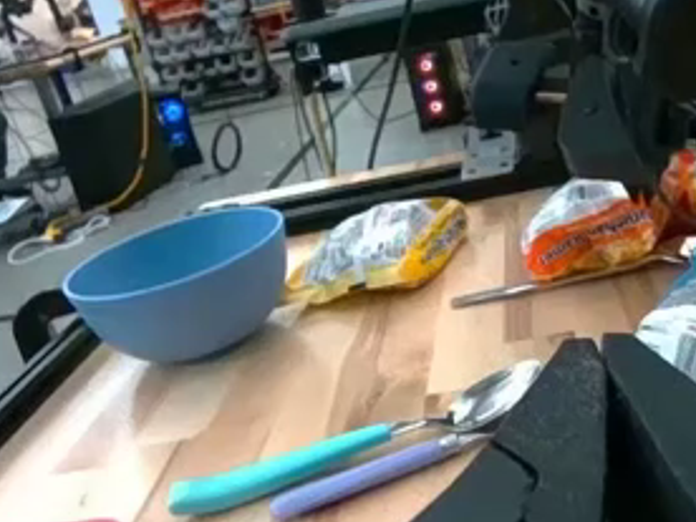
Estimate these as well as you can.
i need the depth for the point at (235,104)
About 499.2 centimetres.

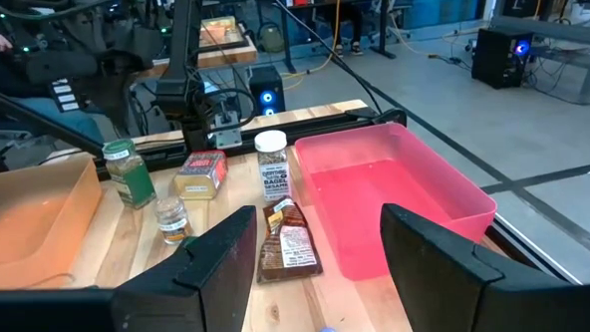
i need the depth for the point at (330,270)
About 39.3 centimetres.

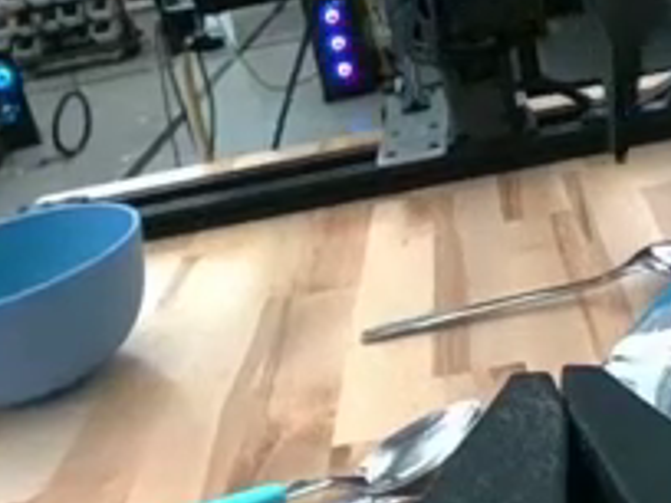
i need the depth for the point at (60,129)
About 426.3 centimetres.

